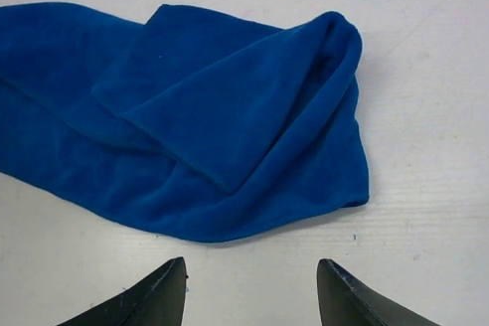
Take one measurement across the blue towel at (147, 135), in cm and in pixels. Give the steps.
True span ≈ 16.7 cm
Opposite edges: (146, 229), (150, 19)
Span in pixels = √((150 − 146)² + (229 − 19)²) = 210 px
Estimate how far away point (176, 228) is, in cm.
29.3
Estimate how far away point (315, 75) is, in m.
0.270
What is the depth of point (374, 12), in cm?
30.0
